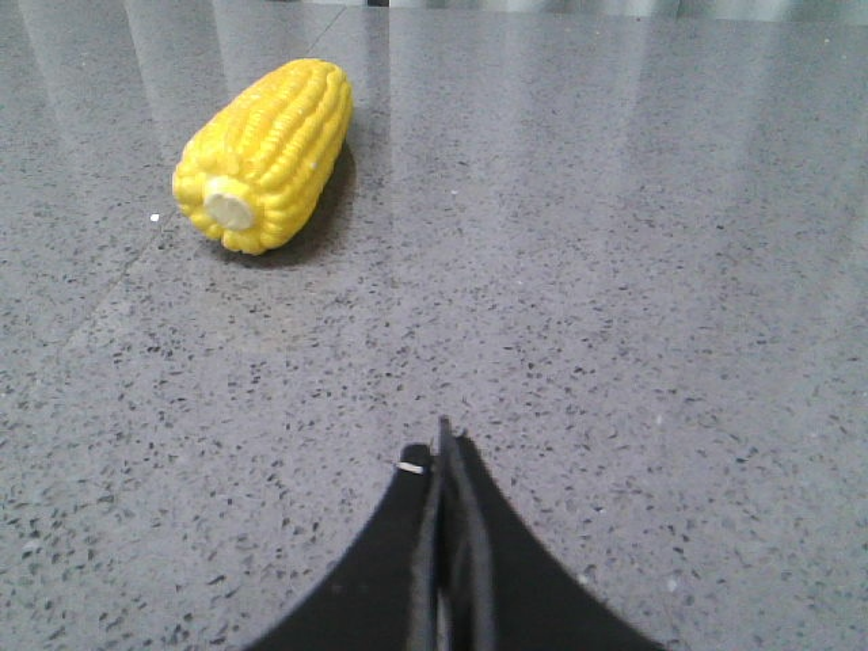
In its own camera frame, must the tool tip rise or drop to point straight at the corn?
up
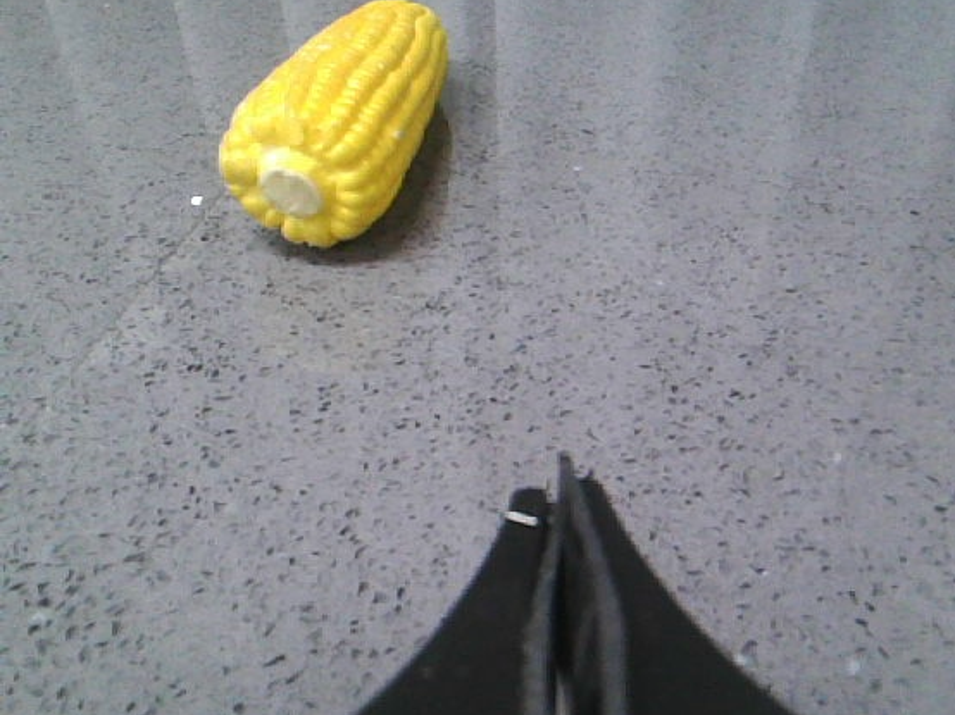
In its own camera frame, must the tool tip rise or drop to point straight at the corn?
up
